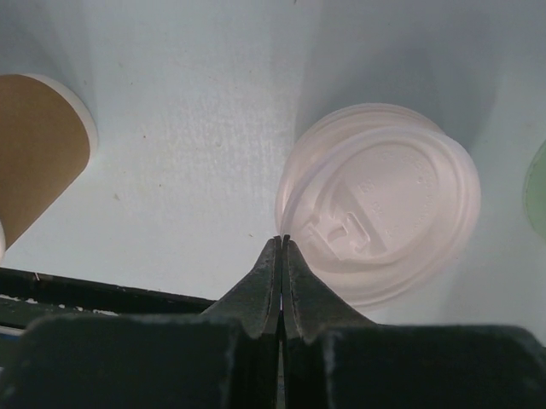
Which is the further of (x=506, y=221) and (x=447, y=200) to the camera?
(x=506, y=221)

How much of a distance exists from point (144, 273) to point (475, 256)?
23.5cm

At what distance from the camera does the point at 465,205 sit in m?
0.16

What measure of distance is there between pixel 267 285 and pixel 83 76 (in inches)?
7.12

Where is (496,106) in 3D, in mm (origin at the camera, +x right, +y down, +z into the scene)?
(108, -47, 172)

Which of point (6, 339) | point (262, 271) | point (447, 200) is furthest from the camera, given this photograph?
point (6, 339)

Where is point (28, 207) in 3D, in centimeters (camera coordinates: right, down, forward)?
(-11.3, 0.1, 17.3)

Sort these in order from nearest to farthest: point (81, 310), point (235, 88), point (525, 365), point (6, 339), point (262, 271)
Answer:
1. point (525, 365)
2. point (262, 271)
3. point (235, 88)
4. point (81, 310)
5. point (6, 339)

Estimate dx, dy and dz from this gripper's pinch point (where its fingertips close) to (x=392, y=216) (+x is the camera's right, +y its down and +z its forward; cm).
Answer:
(5.2, -1.2, 1.8)

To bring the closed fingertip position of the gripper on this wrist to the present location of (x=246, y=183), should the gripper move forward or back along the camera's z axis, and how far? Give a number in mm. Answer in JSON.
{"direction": "forward", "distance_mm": 75}

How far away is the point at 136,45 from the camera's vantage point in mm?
193

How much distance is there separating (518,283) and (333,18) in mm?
193

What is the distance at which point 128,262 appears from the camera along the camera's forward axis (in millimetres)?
285

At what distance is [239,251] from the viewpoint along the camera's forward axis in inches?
10.07

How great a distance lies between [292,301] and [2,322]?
1.317 ft

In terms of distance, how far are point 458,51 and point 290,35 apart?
7.8 cm

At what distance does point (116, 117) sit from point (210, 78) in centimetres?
6.5

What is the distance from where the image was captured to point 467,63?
0.17m

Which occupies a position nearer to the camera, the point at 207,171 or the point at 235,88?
the point at 235,88

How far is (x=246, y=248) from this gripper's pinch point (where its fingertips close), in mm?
107

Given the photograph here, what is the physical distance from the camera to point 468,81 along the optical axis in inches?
6.66

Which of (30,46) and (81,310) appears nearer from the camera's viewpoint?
(30,46)

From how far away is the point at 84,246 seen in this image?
0.29m

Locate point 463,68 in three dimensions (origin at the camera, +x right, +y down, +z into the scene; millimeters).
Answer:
(89, -63, 167)

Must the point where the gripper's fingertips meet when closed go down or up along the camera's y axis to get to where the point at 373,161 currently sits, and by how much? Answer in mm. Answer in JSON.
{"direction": "up", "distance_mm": 36}

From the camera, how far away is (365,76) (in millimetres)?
177

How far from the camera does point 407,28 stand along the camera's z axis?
16.3cm
